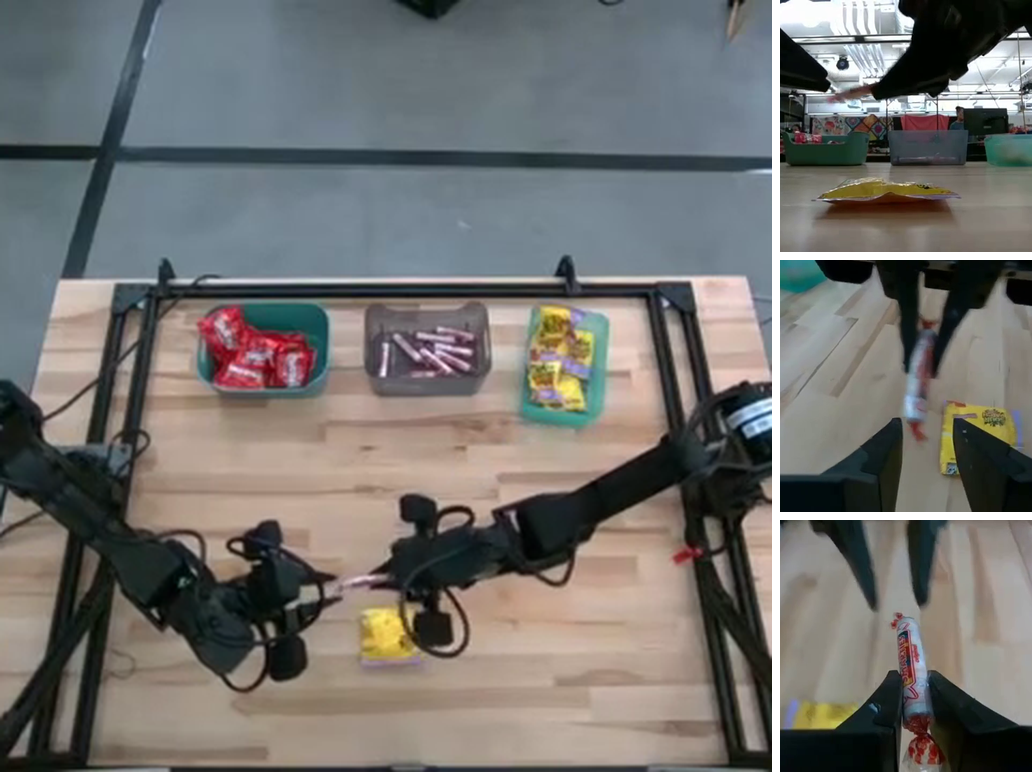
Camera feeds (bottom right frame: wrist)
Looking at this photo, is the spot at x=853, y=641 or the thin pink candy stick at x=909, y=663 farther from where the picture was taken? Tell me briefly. The spot at x=853, y=641, by depth.
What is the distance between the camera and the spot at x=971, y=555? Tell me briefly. About 13.0 inches from the camera.
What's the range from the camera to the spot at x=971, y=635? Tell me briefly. That's 9.6 inches.
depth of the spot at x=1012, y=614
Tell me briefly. 10.4 inches, roughly.
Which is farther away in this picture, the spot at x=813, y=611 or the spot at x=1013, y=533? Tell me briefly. Probably the spot at x=1013, y=533.
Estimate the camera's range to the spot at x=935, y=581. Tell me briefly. 11.6 inches.
